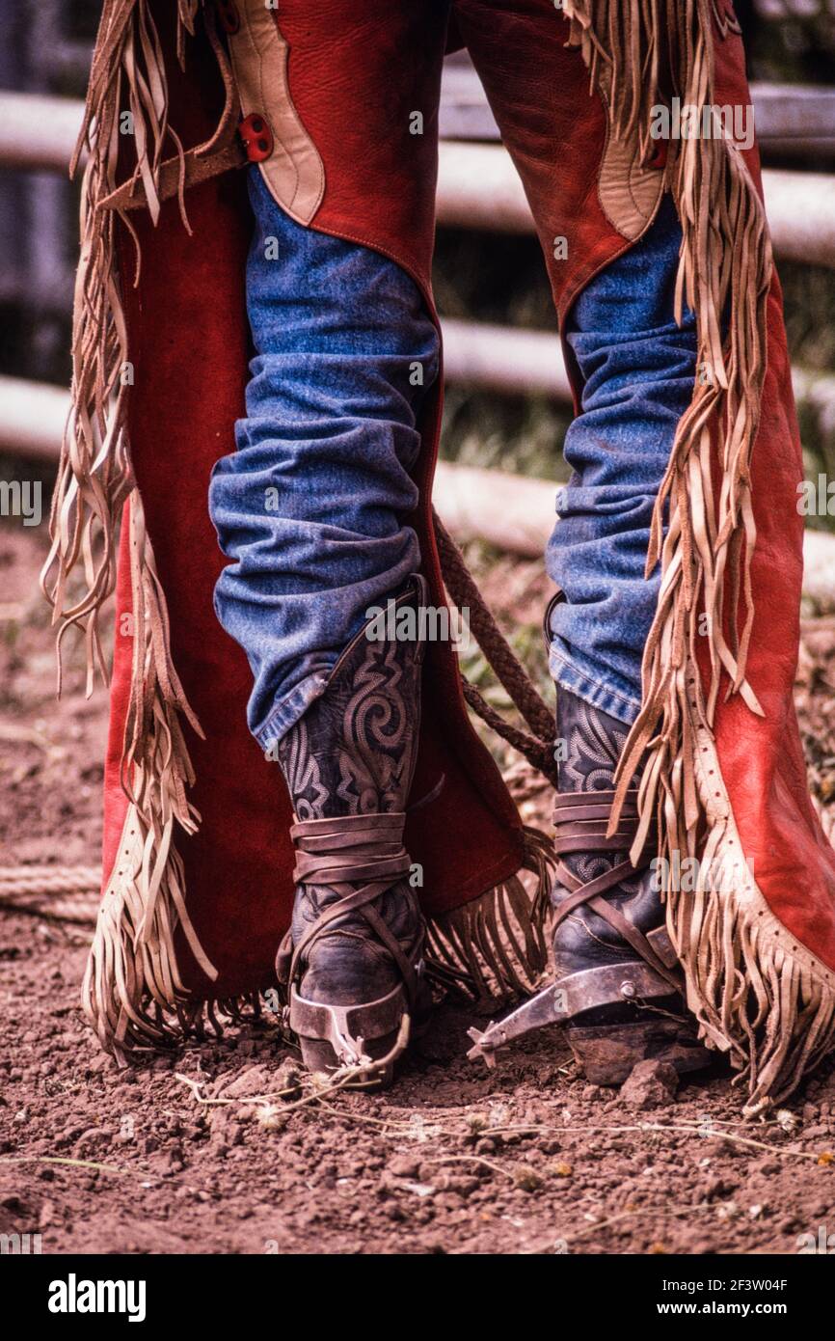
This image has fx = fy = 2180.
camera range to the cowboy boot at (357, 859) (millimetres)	1343
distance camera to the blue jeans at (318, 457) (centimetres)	130.4
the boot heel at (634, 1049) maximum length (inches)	3.4
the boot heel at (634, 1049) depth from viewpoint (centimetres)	132.6
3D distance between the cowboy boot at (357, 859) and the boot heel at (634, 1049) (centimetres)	20.5
